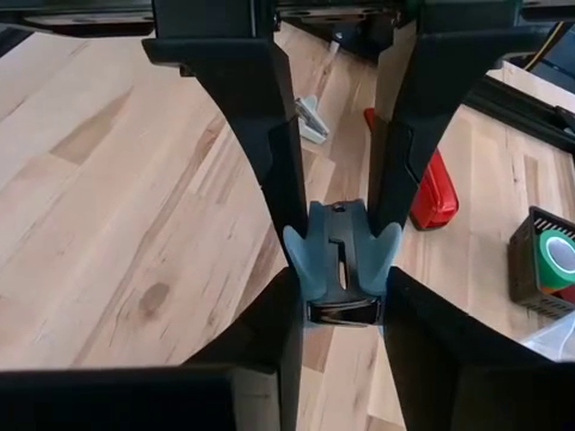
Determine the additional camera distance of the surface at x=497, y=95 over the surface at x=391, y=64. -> 19.4in
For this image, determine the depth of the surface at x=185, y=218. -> 14.4in
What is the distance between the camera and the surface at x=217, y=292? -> 13.3in
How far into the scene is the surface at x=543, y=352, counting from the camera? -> 13.9in
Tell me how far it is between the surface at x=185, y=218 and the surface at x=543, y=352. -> 14.3in
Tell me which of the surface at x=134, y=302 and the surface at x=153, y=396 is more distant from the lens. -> The surface at x=134, y=302
